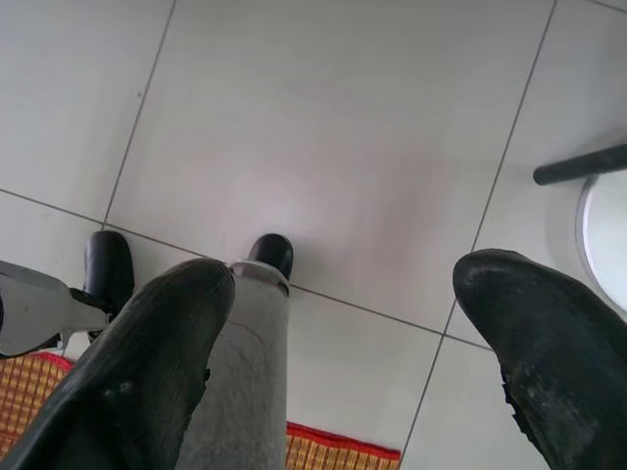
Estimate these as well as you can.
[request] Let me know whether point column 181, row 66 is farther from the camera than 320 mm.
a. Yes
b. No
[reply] a
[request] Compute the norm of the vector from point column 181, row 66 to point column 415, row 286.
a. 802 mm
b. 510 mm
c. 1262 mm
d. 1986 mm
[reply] b
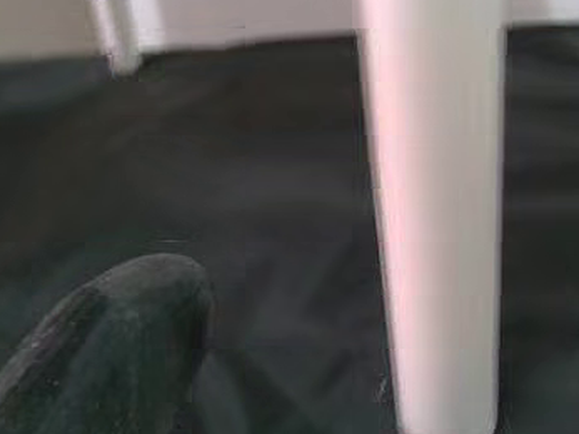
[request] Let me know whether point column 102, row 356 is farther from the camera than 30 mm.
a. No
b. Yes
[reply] b
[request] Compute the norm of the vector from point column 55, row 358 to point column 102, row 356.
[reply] 5 mm
